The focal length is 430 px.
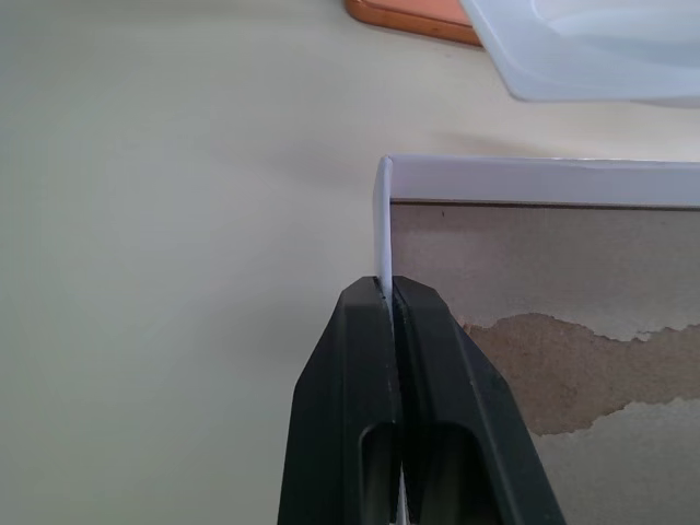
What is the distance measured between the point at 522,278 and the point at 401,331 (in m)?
0.06

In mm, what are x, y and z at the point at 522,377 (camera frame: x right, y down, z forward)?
(42, 27, 101)

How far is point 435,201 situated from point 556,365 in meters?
0.05

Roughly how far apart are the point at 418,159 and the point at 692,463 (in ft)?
0.32

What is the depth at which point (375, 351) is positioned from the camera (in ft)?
0.22

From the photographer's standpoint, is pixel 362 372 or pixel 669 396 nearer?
pixel 362 372

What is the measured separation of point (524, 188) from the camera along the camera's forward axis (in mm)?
115

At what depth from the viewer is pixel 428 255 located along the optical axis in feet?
0.36

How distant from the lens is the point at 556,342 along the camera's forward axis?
10.7cm

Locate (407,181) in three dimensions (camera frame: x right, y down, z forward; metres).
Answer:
(0.016, -0.021, 0.111)

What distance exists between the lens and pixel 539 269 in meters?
0.11

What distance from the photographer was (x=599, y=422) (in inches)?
4.01

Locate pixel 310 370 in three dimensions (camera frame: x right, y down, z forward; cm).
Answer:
(-0.5, 1.7, 6.9)

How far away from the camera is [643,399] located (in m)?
0.11

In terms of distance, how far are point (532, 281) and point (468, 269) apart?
17mm

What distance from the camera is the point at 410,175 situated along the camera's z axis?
0.11m

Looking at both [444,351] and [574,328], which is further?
[574,328]

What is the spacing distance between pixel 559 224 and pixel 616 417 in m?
0.05

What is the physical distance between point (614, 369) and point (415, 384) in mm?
74

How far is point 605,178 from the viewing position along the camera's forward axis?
115 millimetres
